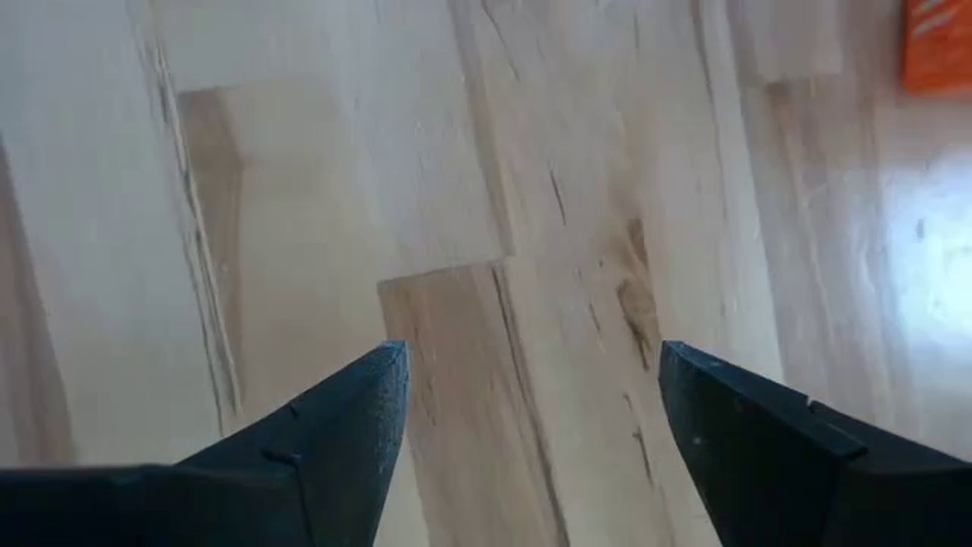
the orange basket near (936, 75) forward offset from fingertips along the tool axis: 8 cm
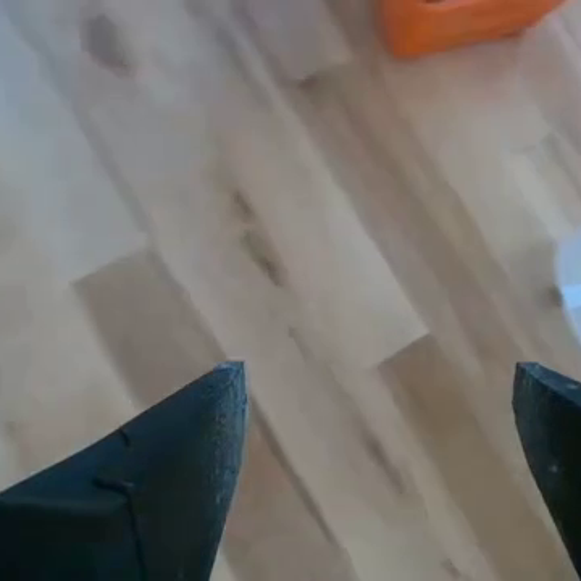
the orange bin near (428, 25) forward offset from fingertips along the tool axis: 17 cm
